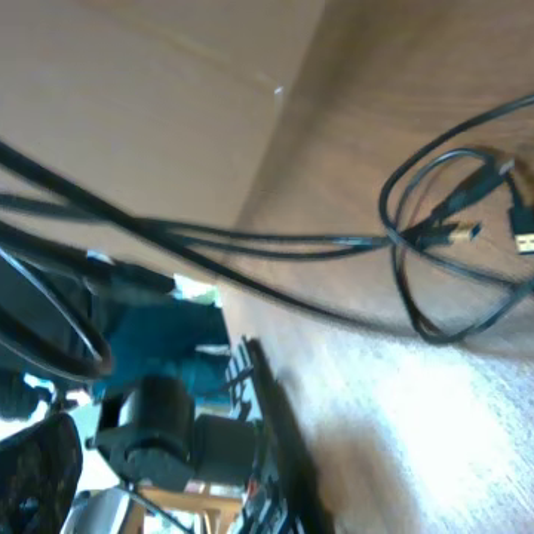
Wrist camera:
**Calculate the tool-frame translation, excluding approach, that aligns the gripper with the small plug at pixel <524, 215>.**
Go 12.1 centimetres to the right and 2.1 centimetres down.

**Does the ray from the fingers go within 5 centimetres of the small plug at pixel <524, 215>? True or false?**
False

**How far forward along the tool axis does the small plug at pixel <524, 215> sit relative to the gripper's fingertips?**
Close to 20.4 centimetres.

